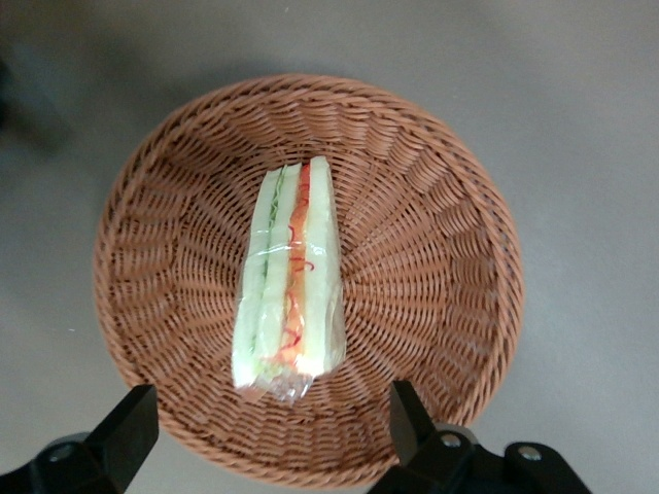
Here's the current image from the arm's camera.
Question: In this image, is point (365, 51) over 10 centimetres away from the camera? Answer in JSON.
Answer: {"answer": true}

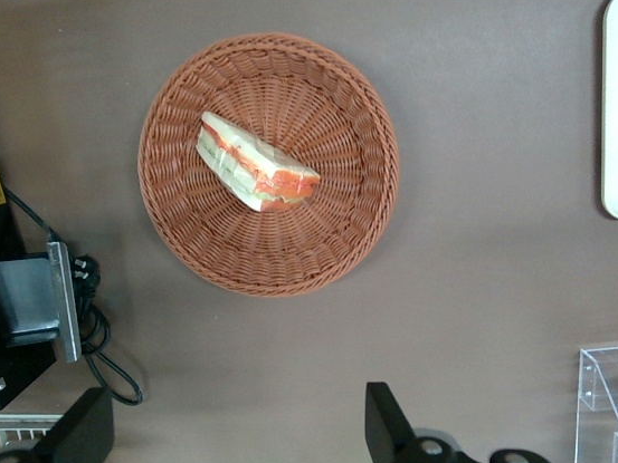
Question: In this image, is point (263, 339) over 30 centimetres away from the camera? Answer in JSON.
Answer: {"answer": true}

